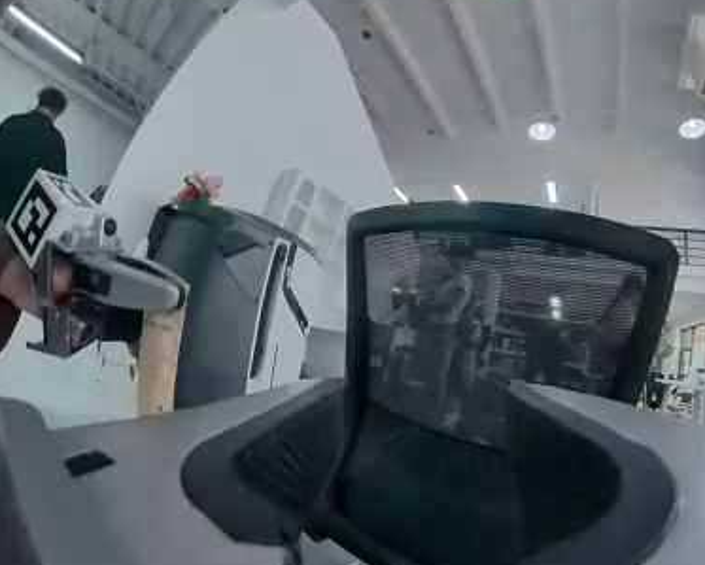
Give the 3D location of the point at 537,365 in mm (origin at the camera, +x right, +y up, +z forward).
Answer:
(230, -115, 313)

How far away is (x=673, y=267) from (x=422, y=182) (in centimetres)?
827.9

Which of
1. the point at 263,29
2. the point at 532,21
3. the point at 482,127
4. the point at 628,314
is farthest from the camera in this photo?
the point at 482,127

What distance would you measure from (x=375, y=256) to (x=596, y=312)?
1.078ft

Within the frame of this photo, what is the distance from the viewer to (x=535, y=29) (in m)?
3.17

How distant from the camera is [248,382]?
1.15 m

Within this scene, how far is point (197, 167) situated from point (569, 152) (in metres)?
7.47

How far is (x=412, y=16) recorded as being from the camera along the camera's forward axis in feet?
13.14

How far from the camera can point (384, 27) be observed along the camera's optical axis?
4.35 metres

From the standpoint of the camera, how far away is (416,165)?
7665mm

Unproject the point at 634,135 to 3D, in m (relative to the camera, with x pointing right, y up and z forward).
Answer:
(6.094, 3.181, 3.806)

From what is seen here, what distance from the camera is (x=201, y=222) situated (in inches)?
40.67

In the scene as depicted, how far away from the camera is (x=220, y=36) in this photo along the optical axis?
3.839ft

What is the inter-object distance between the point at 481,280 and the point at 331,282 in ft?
9.08

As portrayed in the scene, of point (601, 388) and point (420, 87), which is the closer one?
point (601, 388)

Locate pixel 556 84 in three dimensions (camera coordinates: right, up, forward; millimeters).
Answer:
(3928, 3971, 3888)

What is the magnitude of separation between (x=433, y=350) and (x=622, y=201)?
7039mm

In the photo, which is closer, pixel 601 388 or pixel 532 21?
pixel 601 388

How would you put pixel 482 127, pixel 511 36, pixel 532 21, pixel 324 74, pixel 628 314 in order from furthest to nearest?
pixel 482 127
pixel 511 36
pixel 532 21
pixel 324 74
pixel 628 314

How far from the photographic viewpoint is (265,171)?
2.24 metres

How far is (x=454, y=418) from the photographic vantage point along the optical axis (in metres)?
0.39

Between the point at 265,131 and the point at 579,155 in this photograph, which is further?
the point at 579,155

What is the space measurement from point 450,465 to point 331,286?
273.9 cm
